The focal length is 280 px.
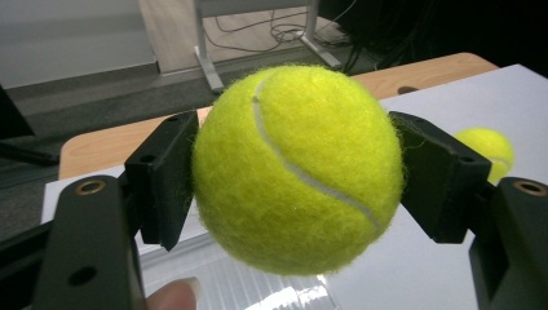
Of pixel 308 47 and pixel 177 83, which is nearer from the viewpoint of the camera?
pixel 177 83

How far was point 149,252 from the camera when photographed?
9.89 inches

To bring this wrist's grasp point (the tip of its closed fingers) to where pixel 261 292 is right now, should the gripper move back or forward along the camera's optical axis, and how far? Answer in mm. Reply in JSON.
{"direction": "forward", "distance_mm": 132}

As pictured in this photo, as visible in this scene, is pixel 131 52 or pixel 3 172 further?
pixel 131 52

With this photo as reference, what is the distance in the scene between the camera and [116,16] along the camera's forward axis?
1.444m

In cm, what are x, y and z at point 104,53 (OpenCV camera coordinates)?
(-93.4, -55.8, 153.1)

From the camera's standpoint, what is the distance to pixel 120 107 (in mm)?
1462

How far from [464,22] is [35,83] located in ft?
7.214

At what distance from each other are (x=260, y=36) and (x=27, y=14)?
1358 mm

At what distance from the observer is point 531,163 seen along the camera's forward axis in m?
0.365

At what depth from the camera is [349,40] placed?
2139 millimetres

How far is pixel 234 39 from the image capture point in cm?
207.0

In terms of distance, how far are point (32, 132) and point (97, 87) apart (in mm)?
591

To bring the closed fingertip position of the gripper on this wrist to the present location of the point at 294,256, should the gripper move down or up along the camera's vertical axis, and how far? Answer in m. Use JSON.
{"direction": "down", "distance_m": 0.034}

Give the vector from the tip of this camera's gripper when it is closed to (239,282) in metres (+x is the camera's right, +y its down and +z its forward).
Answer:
(-0.034, 0.116, 0.136)

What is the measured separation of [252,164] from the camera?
0.076 meters

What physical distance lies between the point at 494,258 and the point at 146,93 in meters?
1.711

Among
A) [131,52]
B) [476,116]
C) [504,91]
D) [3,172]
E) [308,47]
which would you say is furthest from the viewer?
[308,47]

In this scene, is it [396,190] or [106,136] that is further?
[106,136]

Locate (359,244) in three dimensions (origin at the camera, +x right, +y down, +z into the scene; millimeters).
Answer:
(25, 26, 82)

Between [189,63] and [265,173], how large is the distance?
6.220 feet

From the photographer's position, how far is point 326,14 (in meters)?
2.023

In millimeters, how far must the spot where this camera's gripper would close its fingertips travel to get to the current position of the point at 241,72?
1748

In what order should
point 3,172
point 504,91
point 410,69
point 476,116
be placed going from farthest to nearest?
point 3,172, point 410,69, point 504,91, point 476,116

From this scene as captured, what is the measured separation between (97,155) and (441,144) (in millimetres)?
400

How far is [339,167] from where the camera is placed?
75 millimetres

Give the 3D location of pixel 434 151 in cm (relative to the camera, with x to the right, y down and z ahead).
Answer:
(4.8, -0.1, 8.4)
